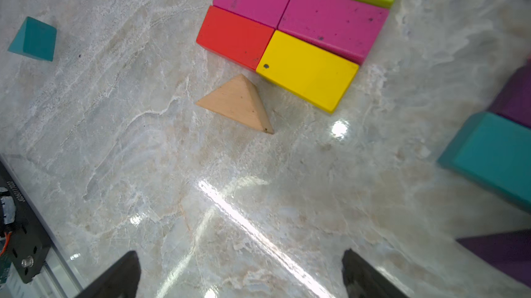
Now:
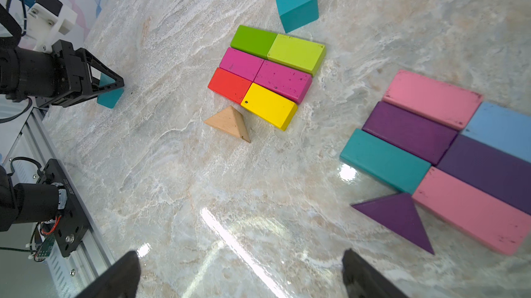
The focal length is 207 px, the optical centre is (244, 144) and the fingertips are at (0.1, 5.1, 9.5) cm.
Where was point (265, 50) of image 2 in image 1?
out of view
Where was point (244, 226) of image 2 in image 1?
[271, 260]
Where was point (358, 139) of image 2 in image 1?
[490, 133]
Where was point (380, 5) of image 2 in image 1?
out of view
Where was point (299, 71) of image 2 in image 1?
[367, 4]
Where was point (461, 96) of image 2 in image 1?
out of view
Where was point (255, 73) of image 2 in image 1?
[280, 13]
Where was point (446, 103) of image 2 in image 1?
out of view
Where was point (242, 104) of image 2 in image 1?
[258, 70]
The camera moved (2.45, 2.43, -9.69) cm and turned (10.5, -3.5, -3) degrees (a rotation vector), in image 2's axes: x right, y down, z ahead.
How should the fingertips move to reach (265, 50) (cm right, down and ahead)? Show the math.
Match in image 1: out of view, so can't triangulate
Estimated depth ≈ 25.3 cm
Right of the camera ≈ 2.7 cm
Down from the camera ≈ -10.7 cm
From the fingertips = (right, down, depth) − fingertips = (2.7, -10.7, 25.3) − (0.1, 5.1, 9.5) = (2.6, -15.8, 15.8) cm
Would the fingertips close on that exact spot? no
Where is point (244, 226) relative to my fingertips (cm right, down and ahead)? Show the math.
Match in image 1: (271, 260)
Lens distortion: small
With the camera's turn undone = (271, 260) rotated by (-10.5, 3.5, 3) degrees = (280, 320)
Parallax in y = 320 − 226 = 94 px
Pixels from centre = 320 − 144 = 176 px
Depth = (focal length × move down − pixels from centre × move ahead) ÷ parallax = (207 × 2.43 − 176 × (-9.69)) ÷ 94 = (503.01 − (-1705.44)) ÷ 94 = 2208.45 ÷ 94 = 23.5 cm
Right of the camera ≈ 0.1 cm
Down from the camera ≈ 8.7 cm
From the fingertips = (right, down, depth) − fingertips = (0.1, 8.7, 23.5) − (0.1, 5.1, 9.5) = (0.0, 3.6, 14.0) cm
Would the fingertips close on that exact spot? no
